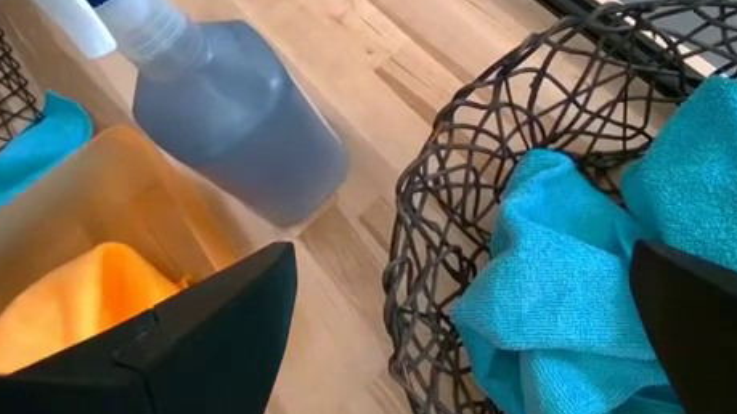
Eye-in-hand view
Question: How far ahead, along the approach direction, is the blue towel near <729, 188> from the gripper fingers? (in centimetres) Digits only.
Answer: 14.8

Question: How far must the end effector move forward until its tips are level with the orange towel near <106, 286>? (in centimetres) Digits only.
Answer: 21.5

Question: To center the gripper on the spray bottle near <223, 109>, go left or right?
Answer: left

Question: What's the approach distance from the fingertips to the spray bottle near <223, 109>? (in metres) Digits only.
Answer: 0.190

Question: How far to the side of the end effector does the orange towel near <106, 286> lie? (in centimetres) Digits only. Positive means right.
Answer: -23.1

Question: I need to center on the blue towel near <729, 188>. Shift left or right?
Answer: right

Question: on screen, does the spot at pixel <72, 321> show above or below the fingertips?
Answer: below

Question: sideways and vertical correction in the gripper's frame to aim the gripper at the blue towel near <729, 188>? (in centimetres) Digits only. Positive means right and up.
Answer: (14.5, -4.3)

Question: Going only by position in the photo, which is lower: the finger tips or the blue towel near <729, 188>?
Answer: the finger tips

